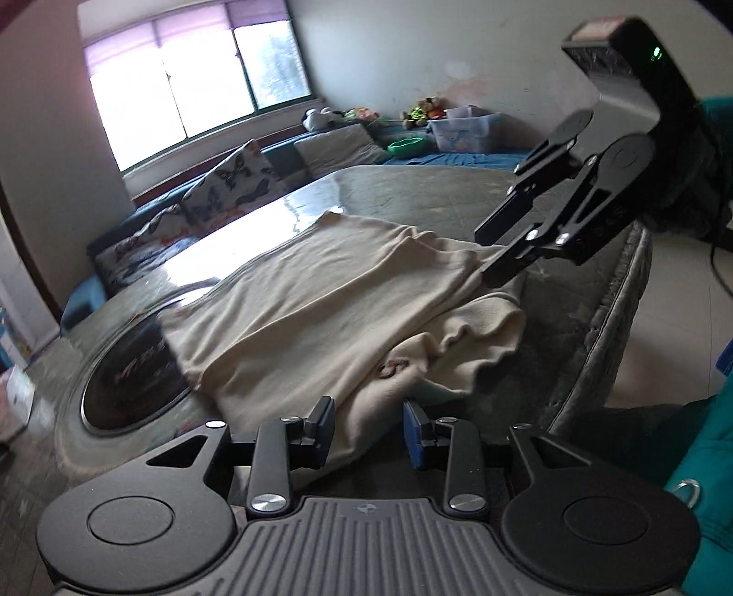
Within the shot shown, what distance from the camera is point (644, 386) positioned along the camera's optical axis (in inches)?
32.15

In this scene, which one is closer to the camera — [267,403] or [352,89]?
[267,403]

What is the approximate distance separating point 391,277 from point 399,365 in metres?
0.11

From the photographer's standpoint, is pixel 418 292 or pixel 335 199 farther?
pixel 335 199

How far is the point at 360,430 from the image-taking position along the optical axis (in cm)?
17.0

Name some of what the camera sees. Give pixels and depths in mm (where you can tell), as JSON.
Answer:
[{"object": "person", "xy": [706, 459]}, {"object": "round table", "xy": [458, 193], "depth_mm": 473}, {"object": "cream garment", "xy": [321, 298]}, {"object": "black round cooktop", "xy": [128, 381], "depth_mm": 299}]

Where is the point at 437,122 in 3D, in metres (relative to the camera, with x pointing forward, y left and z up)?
(1.932, -0.446, 1.303)

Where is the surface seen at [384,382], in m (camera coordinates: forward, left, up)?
(0.182, -0.008, -0.032)

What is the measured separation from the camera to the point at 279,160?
2.11 metres

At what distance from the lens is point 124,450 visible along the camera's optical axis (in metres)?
0.22

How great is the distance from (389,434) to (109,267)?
6.525 ft

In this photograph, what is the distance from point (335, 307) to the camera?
0.885 feet

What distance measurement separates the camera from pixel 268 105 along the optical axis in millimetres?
2659

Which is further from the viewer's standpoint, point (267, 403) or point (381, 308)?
point (381, 308)

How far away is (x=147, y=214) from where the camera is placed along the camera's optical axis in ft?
5.42

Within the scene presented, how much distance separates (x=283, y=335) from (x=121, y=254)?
1.87 m

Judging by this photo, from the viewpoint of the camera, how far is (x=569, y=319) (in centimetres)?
21.7

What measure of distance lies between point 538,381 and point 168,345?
0.36 metres
